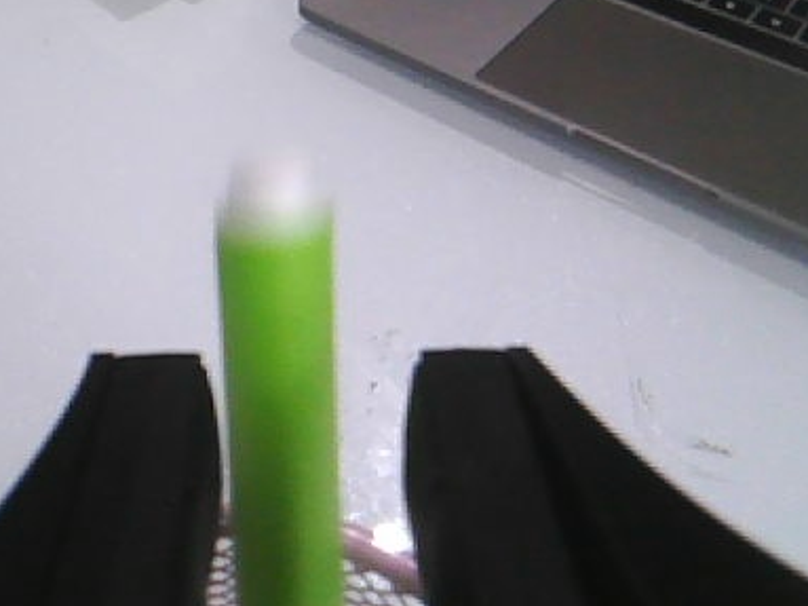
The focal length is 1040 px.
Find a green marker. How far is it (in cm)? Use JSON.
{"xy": [273, 220], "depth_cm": 10.1}
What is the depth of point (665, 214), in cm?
35.5
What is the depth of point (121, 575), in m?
0.078
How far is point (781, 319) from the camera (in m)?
0.321
